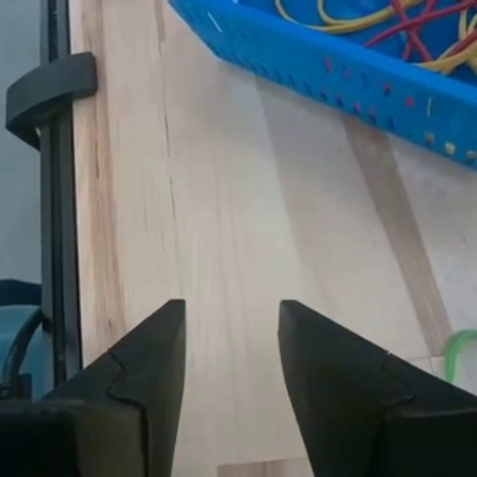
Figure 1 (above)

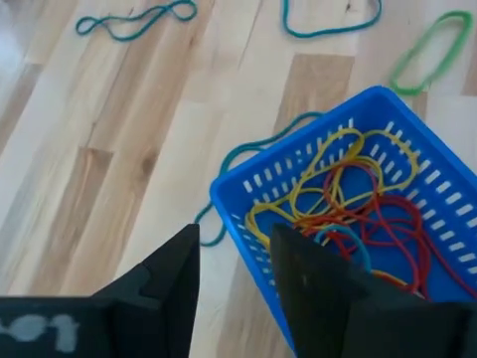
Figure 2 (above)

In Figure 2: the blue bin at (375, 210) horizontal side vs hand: right
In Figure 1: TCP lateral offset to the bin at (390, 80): right: 5 centimeters
